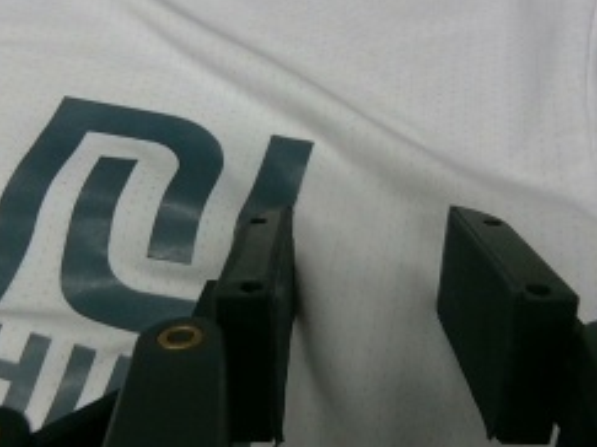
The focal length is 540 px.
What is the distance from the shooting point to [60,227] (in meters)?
0.122

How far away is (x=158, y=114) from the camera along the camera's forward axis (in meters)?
0.137

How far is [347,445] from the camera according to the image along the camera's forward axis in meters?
0.100

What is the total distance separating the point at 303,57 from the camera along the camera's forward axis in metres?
0.145

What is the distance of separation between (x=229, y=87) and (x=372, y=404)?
0.086m

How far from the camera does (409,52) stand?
146 mm

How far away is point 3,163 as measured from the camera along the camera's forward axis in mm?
131

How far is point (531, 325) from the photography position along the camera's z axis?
69 mm

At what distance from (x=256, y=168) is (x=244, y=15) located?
0.051 m

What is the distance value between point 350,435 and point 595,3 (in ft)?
0.457

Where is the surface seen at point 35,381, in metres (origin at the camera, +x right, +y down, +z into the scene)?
(-0.052, 0.031, 0.106)

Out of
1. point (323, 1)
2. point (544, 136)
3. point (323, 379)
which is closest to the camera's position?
point (323, 379)

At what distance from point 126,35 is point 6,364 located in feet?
0.300

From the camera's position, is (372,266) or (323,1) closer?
(372,266)

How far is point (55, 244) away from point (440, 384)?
0.289 ft

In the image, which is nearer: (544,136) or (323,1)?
(544,136)

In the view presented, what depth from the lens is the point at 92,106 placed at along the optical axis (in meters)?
0.139

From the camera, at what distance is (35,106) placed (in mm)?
140

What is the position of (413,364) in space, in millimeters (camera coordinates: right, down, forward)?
(23, 29, 107)

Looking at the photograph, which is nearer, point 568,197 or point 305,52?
point 568,197

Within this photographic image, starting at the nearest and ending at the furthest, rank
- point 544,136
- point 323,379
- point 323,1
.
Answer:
point 323,379 → point 544,136 → point 323,1

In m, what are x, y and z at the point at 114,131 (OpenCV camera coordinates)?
(-0.046, -0.023, 0.135)

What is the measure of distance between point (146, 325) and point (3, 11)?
0.365 ft
